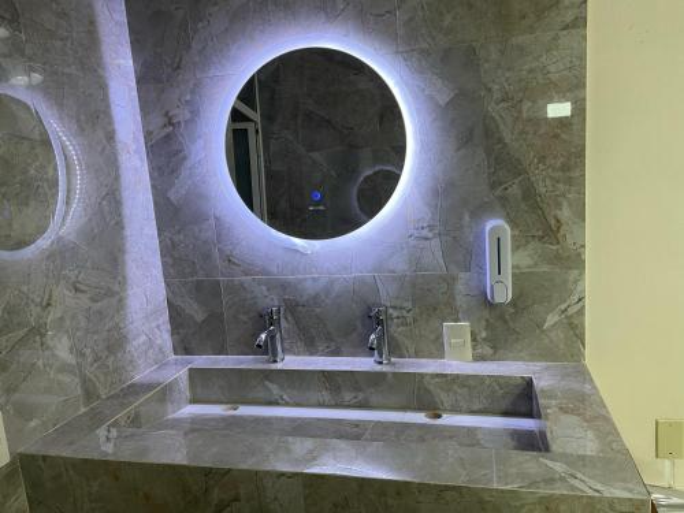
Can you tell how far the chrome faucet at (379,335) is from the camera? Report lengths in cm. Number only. 220.9
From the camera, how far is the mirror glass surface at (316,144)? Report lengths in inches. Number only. 86.6
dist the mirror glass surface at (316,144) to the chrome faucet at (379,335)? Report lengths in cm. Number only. 62.6
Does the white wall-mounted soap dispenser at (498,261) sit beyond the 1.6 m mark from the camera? yes
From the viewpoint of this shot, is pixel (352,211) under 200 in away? yes
